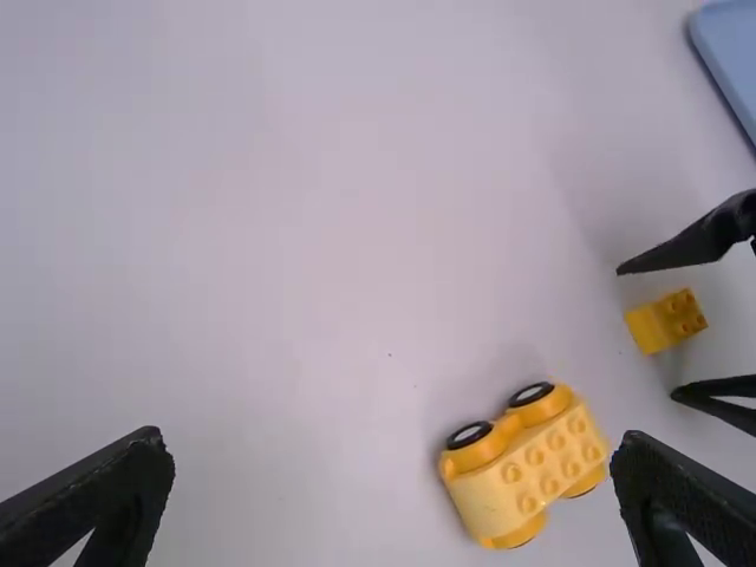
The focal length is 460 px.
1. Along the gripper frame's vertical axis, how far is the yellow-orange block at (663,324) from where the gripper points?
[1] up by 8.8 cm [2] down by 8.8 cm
2
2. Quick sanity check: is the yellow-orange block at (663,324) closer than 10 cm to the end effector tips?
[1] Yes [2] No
2
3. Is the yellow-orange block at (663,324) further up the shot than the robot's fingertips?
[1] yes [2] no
1
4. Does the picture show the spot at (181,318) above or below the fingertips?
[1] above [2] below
1
